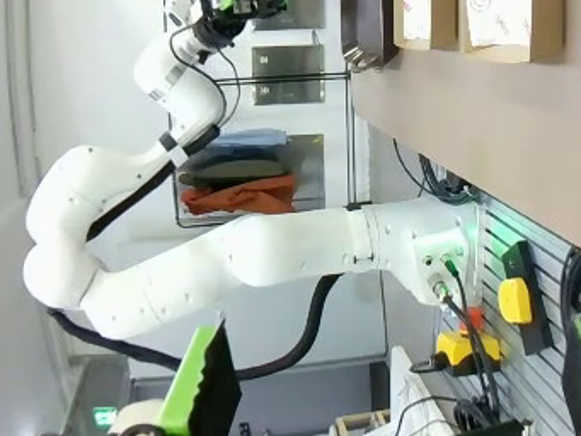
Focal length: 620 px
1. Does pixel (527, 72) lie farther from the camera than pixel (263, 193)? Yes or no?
no
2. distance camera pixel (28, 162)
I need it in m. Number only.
4.06
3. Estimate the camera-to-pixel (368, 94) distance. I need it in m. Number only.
0.99
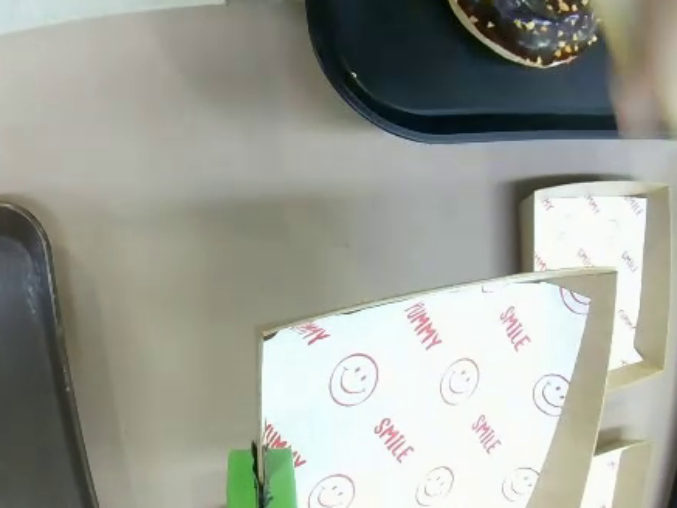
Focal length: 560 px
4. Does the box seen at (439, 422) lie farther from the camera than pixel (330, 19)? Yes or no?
no
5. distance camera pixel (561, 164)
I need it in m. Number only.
0.39
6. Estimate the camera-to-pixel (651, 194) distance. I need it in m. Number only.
0.41
